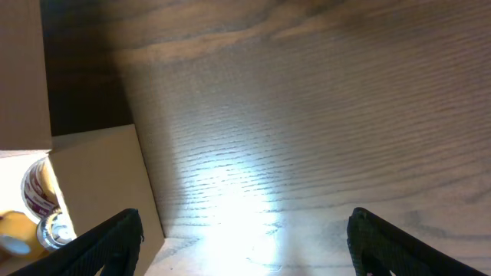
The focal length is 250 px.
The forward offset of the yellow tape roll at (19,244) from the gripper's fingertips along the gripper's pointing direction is 0.11 m.
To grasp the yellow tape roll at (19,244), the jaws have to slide left.
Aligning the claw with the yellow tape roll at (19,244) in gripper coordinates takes 0.23 m left and 0.14 m down.
